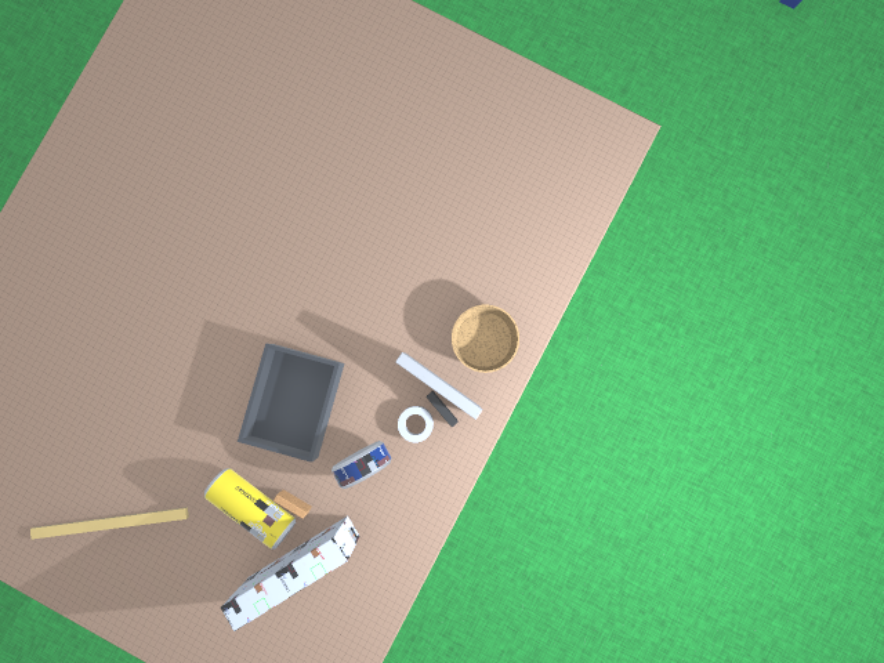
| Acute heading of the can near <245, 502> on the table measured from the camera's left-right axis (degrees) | 36 |
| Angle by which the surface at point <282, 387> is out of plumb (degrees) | 90 |
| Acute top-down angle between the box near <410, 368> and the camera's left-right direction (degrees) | 35 |
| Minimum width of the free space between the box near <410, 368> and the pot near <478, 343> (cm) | 3.7 |
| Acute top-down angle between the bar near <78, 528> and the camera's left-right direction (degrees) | 7 |
